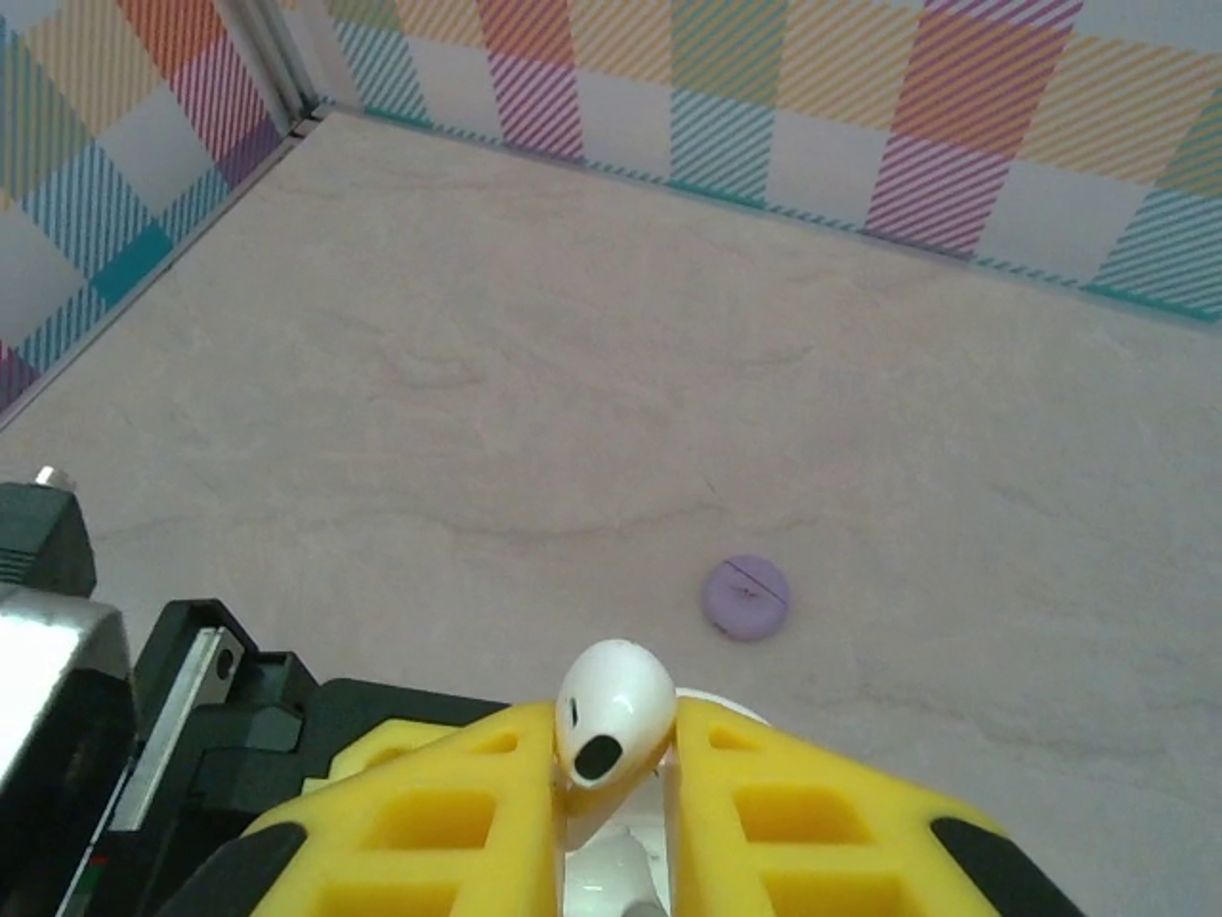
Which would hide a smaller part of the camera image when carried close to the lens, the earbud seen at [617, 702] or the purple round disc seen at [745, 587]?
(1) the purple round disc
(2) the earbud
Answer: (2) the earbud
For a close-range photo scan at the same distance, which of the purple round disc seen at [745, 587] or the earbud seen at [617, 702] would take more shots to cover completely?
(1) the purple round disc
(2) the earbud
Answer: (1) the purple round disc
